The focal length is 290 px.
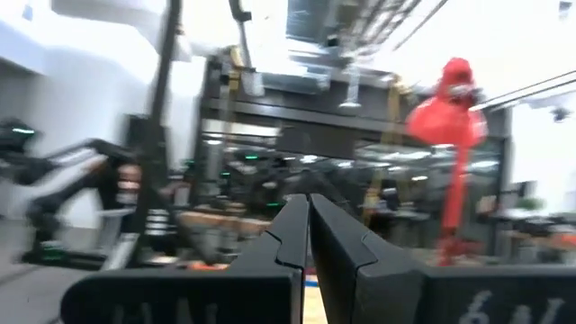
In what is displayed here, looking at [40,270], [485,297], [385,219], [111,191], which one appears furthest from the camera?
[385,219]

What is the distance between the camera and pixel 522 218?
3.36 m

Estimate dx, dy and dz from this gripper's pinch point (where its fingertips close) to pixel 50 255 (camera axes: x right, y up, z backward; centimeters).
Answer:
(-60.5, -21.8, -62.2)

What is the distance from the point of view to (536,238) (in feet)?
9.97

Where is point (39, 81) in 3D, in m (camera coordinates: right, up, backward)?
(-2.900, 0.934, -3.404)

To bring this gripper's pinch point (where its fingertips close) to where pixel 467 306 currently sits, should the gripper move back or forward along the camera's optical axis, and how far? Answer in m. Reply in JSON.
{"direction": "back", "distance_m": 0.073}

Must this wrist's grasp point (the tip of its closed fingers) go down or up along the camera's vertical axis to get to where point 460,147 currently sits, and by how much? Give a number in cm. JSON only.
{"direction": "up", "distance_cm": 4.0}

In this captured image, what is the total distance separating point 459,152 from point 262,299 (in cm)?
49.0

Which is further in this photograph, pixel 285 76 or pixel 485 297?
pixel 285 76

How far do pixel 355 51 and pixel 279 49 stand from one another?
3.325ft

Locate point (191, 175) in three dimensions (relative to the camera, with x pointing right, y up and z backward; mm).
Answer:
(-817, -118, -2512)

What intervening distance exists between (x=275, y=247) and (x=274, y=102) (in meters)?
4.88

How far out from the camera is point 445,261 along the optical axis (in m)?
0.42

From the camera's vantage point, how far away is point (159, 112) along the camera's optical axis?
70.4 centimetres

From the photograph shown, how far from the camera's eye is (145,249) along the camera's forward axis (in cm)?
74.9

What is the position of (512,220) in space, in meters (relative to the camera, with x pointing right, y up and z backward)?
(2.703, -0.705, -3.477)

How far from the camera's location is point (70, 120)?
135.04 inches

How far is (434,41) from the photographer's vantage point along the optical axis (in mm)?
3461

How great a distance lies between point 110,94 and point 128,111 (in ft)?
0.88

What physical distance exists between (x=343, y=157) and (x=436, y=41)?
212.7 centimetres

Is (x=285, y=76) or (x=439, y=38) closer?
(x=439, y=38)

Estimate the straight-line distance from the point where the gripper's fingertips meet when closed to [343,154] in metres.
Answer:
4.86

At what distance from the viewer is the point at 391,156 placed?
489.8 centimetres

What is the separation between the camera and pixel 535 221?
3.18 meters

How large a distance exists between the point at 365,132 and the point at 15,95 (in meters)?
4.72

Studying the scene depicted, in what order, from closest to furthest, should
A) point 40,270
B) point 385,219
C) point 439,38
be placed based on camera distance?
point 40,270, point 439,38, point 385,219

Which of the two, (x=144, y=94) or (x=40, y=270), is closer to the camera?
(x=40, y=270)
